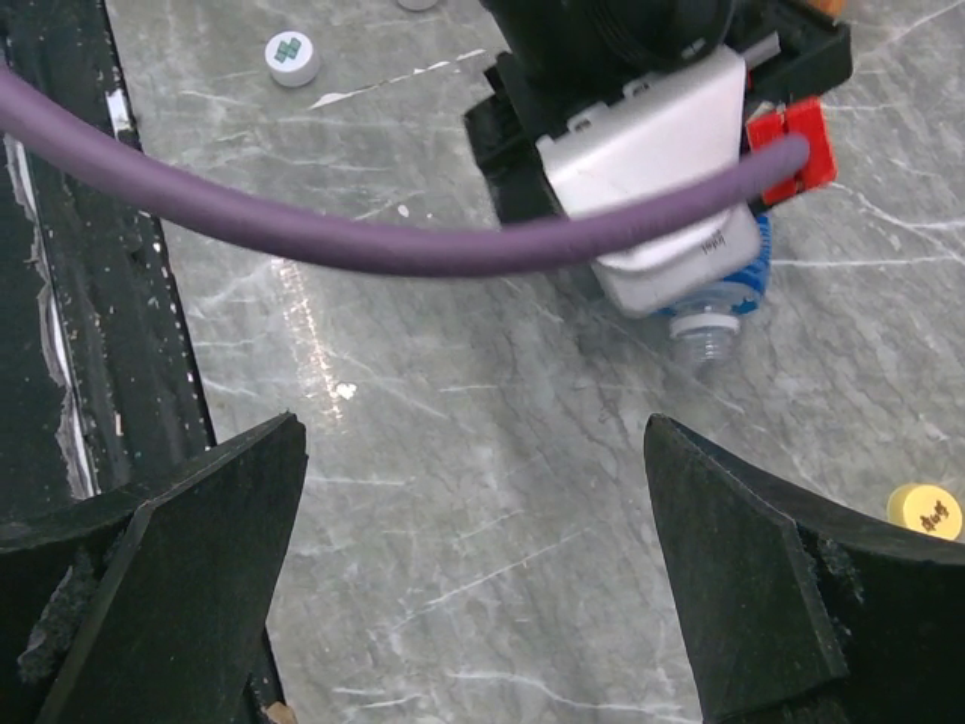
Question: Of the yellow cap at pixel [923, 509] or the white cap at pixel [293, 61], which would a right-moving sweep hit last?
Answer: the yellow cap

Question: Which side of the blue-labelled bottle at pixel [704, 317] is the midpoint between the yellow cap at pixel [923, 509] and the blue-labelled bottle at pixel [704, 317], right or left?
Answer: right

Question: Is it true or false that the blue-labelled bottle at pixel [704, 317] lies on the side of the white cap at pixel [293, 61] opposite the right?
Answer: false

